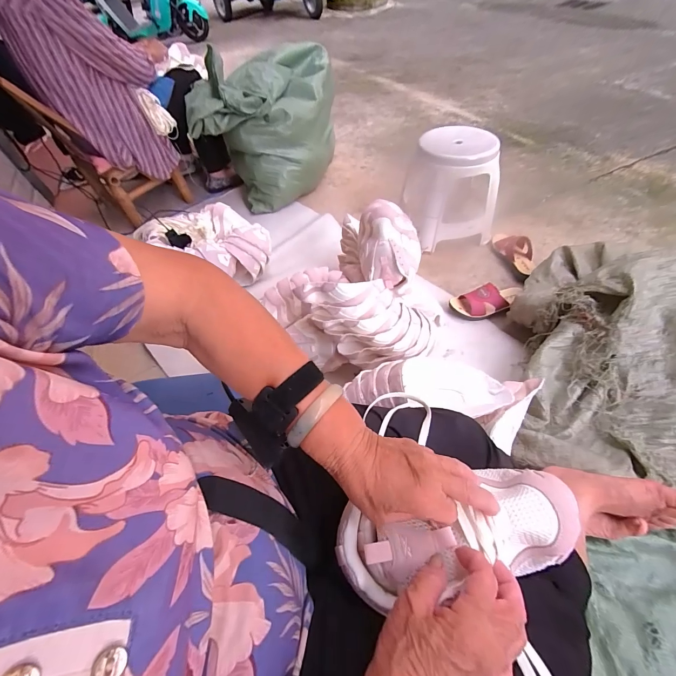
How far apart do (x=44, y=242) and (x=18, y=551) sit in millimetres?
146

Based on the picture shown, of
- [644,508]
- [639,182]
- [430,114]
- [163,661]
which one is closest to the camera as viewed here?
[163,661]

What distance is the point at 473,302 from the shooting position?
922 millimetres

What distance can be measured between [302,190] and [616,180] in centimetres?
133.2

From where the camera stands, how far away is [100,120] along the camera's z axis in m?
1.09

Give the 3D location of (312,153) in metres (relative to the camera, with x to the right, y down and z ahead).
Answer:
(-0.105, -0.756, 1.314)

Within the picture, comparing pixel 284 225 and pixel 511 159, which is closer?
pixel 284 225

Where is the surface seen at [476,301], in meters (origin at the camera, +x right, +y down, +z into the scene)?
(0.397, -0.106, 0.919)

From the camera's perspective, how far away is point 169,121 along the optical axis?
1216mm

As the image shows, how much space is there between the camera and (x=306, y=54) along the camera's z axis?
1.33 m

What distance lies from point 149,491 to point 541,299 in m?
0.87

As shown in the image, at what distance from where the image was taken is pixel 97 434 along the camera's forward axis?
0.16 meters

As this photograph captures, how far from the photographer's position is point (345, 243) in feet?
3.12

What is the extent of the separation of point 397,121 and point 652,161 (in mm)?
1320

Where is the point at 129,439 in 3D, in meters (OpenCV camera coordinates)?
(-0.117, 0.057, 0.179)

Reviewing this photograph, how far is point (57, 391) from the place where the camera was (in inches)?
6.09

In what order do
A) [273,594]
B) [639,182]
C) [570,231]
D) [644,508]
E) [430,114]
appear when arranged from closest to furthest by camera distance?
[273,594], [644,508], [570,231], [639,182], [430,114]

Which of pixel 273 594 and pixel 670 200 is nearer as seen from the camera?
pixel 273 594

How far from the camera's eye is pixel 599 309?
70.1 cm

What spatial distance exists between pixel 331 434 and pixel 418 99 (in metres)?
2.49

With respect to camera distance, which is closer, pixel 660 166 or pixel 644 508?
pixel 644 508

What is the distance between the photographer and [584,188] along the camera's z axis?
1.33 m

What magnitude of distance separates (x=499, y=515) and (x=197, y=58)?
181.2cm
